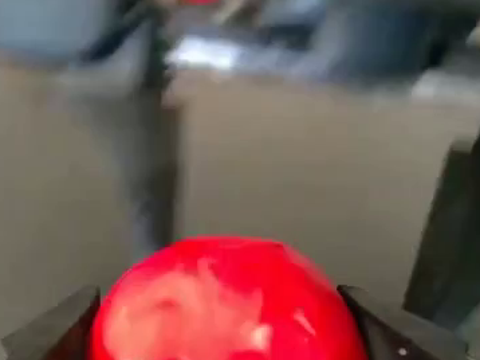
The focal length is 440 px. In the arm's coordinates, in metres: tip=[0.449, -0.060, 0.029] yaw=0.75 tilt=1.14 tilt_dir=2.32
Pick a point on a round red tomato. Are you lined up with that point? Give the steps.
Round red tomato: pixel (223, 353)
Going straight down, the gripper lands at: (219, 306)
Error right in the picture ≈ -0.003 m
Error up in the picture ≈ -0.027 m
Picture right, in the arm's axes = (cos(yaw), sin(yaw)) = (cos(0.75), sin(0.75)) = (0.732, 0.682)
Picture up, in the arm's axes = (-sin(yaw), cos(yaw)) = (-0.682, 0.732)
Move = error right * picture right + error up * picture up = -0.003 * (0.732, 0.682) + (-0.027) * (-0.682, 0.732) = (0.016, -0.022) m
Target = tip + move = (0.449, -0.060) + (0.016, -0.022) = (0.465, -0.082) m
Distance to move = sqrt(0.016^2 + (-0.022)^2) = 0.027 m
Lined up (within 0.02 m)? 0.027 >= 0.02, so no
